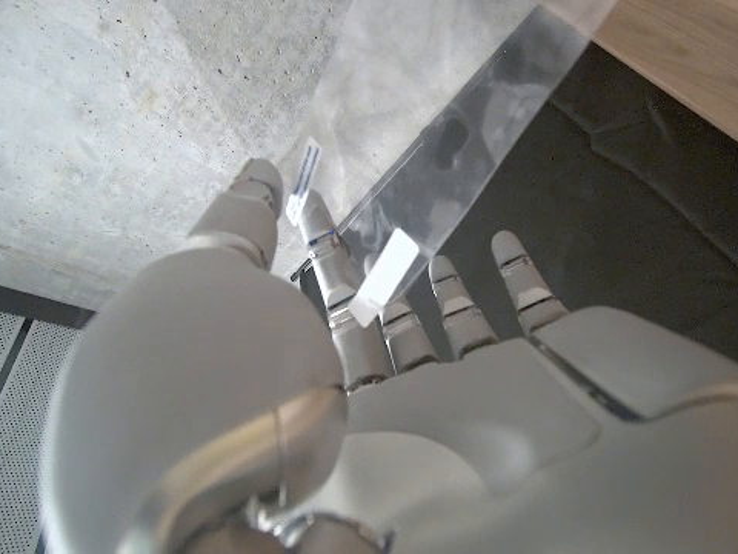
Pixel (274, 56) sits 789 mm from the camera.
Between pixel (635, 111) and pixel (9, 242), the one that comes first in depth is pixel (635, 111).
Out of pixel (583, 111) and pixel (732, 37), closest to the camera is pixel (732, 37).
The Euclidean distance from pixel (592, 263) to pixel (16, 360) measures 1517 mm.
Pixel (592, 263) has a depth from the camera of 489 mm.
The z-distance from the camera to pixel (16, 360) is 1048 mm.
